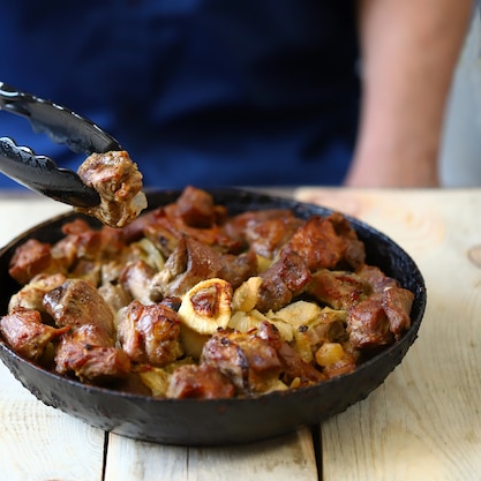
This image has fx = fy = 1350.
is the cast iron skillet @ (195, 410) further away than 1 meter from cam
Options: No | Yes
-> No
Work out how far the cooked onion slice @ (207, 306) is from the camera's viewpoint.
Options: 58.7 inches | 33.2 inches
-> 33.2 inches
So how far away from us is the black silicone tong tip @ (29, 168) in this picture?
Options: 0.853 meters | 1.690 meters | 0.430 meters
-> 0.853 meters
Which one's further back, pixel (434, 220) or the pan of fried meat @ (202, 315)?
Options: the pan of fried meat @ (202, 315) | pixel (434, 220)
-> pixel (434, 220)
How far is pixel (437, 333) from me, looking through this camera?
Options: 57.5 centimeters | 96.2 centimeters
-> 96.2 centimeters
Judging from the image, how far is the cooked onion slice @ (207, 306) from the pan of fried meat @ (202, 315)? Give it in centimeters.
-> 0.7 centimeters
